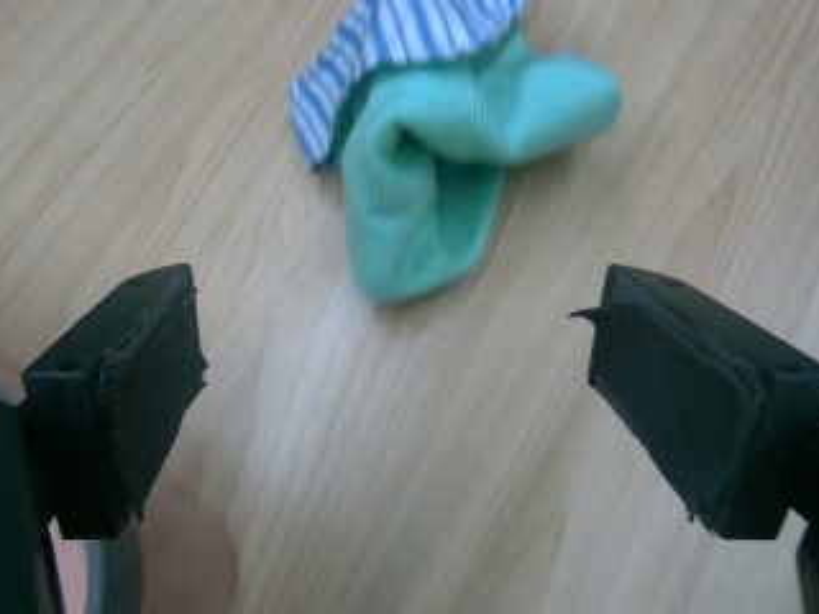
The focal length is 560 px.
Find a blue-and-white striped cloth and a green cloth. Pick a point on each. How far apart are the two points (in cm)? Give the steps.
Blue-and-white striped cloth: pixel (395, 31), depth ~ 18.7 cm
Green cloth: pixel (444, 121), depth ~ 18.0 cm
Difference across the image ~ 3.6 cm
Depth difference = 18.7 - 18.0 = 0.7 cm
Distance = sqrt(difference across the image**2 + depth difference**2) = sqrt(3.6**2 + 0.7**2) = 3.7 cm
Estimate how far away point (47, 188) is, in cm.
30.1
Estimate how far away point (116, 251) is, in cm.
27.2
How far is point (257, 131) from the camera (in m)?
0.279
